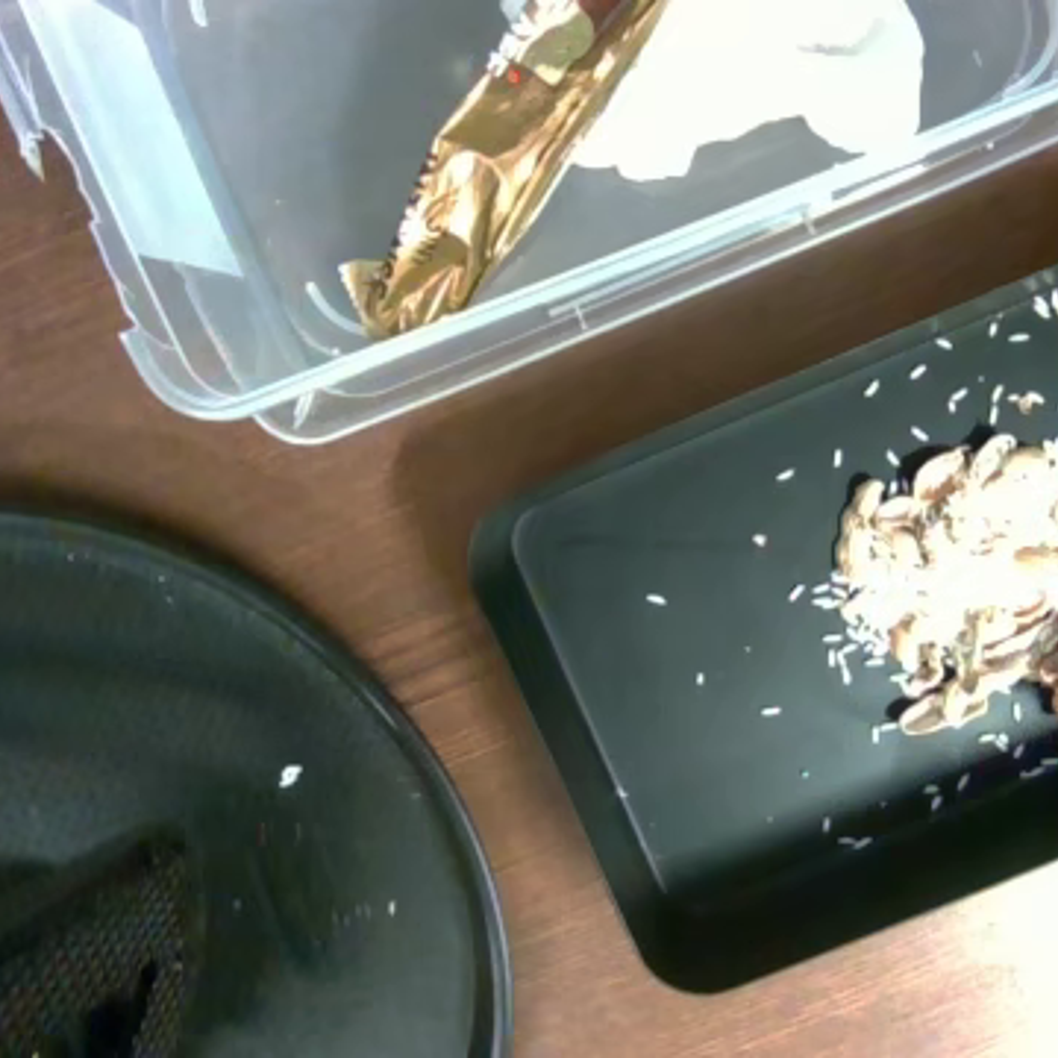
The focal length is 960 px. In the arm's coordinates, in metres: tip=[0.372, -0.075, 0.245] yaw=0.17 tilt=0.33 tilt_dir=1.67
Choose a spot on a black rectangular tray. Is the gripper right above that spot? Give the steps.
Black rectangular tray: at (736, 780)
Spot straight below the gripper: (635, 553)
Gap right in the picture ≈ 0.037 m
Gap up in the picture ≈ -0.086 m
Picture right, in the arm's axes = (cos(yaw), sin(yaw)) = (cos(0.17), sin(0.17)) = (0.986, 0.169)
Picture up, in the arm's axes = (-sin(yaw), cos(yaw)) = (-0.169, 0.986)
Move = gap right · picture right + gap up · picture up = 0.037 · (0.986, 0.169) + (-0.086) · (-0.169, 0.986) = (0.051, -0.079) m
Target = tip + move = (0.372, -0.075) + (0.051, -0.079) = (0.423, -0.154) m
Length of the move = √(0.051² + (-0.079)²) = 0.094 m
Lined up (within 0.02 m)? 0.094 ≥ 0.02, so no
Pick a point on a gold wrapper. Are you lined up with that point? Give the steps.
Gold wrapper: at (559, 63)
Spot straight below the gripper: (635, 553)
Gap right in the picture ≈ -0.021 m
Gap up in the picture ≈ 0.148 m
Picture right, in the arm's axes = (cos(yaw), sin(yaw)) = (cos(0.17), sin(0.17)) = (0.986, 0.169)
Picture up, in the arm's axes = (-sin(yaw), cos(yaw)) = (-0.169, 0.986)
Move = gap right · picture right + gap up · picture up = -0.021 · (0.986, 0.169) + 0.148 · (-0.169, 0.986) = (-0.046, 0.142) m
Target = tip + move = (0.372, -0.075) + (-0.046, 0.142) = (0.326, 0.067) m
Length of the move = √((-0.046)² + 0.142²) = 0.149 m
Lined up (within 0.02 m)? 0.149 ≥ 0.02, so no
